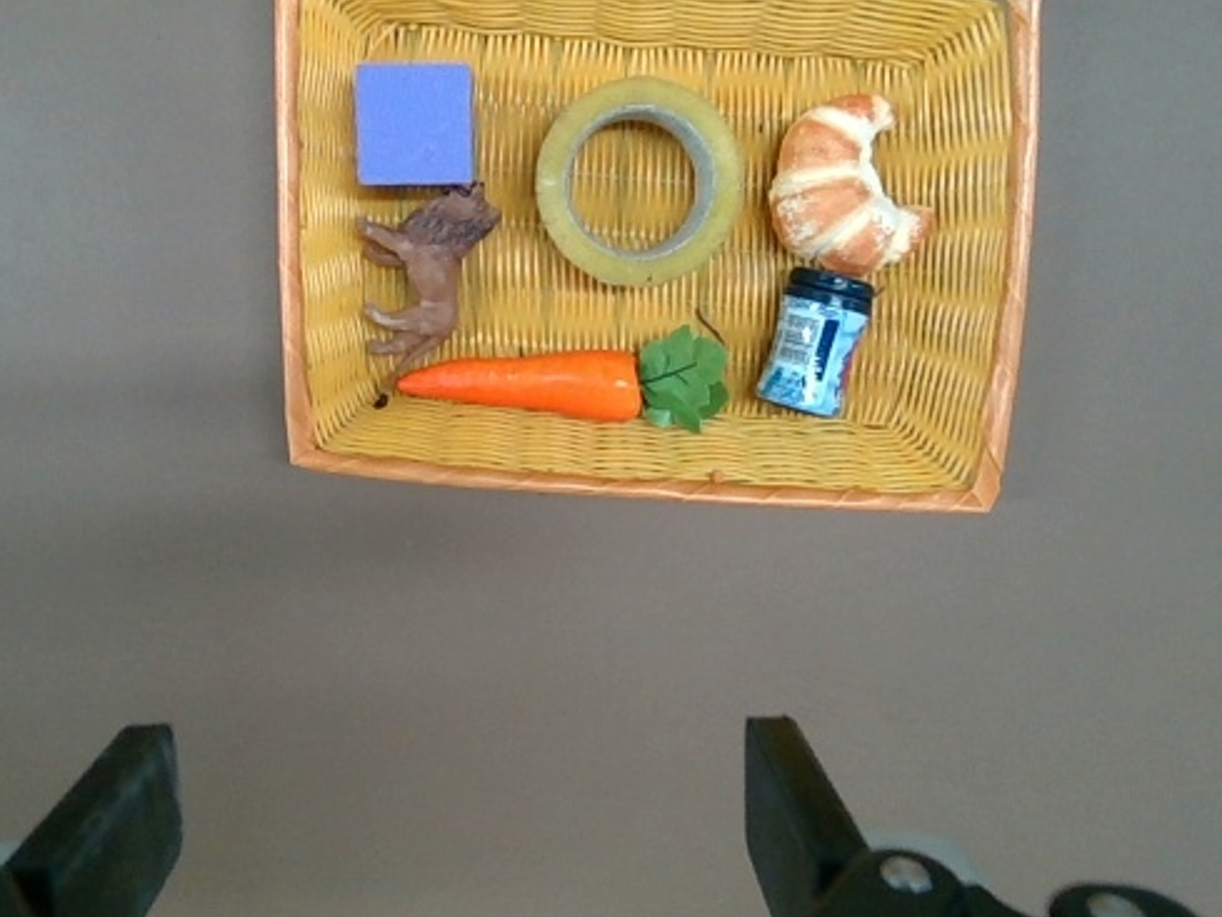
(1) how wide the tape is in meters?
Solution: 0.11 meters
(2) If you stretched a string from the croissant seen at 835,216 straight to the tape seen at 640,98, how long would it be in meters?
Solution: 0.12 meters
(3) Range to the basket in meters?
Solution: 0.53 meters
